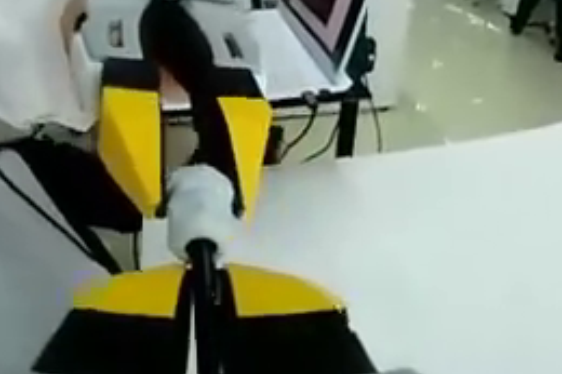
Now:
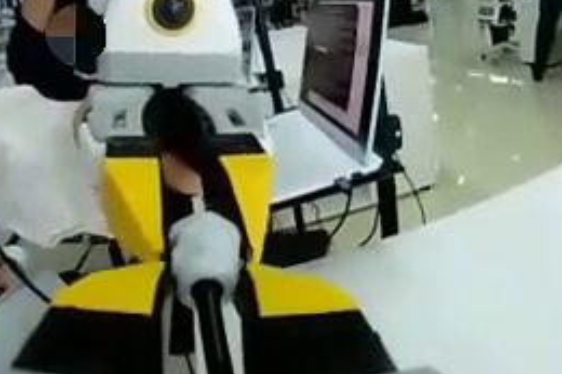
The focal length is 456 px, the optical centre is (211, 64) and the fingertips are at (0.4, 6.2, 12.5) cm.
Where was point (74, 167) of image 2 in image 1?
[57, 59]
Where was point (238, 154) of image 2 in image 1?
[236, 96]
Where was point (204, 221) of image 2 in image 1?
[202, 174]
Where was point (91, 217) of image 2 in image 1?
[68, 110]
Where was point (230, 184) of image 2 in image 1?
[226, 129]
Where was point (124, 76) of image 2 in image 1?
out of view
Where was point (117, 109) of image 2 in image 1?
[113, 18]
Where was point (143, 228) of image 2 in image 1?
[141, 173]
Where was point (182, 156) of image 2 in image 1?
[174, 73]
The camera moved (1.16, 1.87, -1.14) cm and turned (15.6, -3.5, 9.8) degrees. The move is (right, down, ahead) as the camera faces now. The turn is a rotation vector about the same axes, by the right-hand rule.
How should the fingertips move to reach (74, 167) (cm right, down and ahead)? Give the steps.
In image 1: (57, 59)
Lens distortion: too large to triangulate
Depth by eye ~ 32.0 cm
Right of the camera ~ -10.1 cm
Down from the camera ~ 7.6 cm
From the fingertips = (right, down, depth) - fingertips = (-10.1, 7.6, 32.0) - (0.4, 6.2, 12.5) = (-10.5, 1.4, 19.5) cm
Between the fingers? no
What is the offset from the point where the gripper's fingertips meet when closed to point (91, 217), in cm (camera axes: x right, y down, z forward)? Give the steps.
In image 1: (68, 110)
Lens distortion: too large to triangulate
Depth by eye ~ 32.0 cm
Right of the camera ~ -9.0 cm
Down from the camera ~ 11.5 cm
From the fingertips = (right, down, depth) - fingertips = (-9.0, 11.5, 32.0) - (0.4, 6.2, 12.5) = (-9.4, 5.3, 19.5) cm
Between the fingers? no
